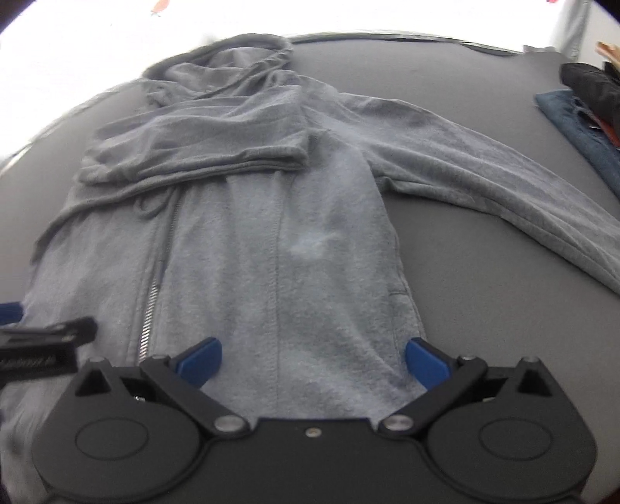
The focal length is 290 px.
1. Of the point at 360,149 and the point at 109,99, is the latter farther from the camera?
Yes
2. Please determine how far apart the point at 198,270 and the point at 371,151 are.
15.9 cm
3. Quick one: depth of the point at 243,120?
21.6 cm
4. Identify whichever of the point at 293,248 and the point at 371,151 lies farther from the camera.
The point at 371,151
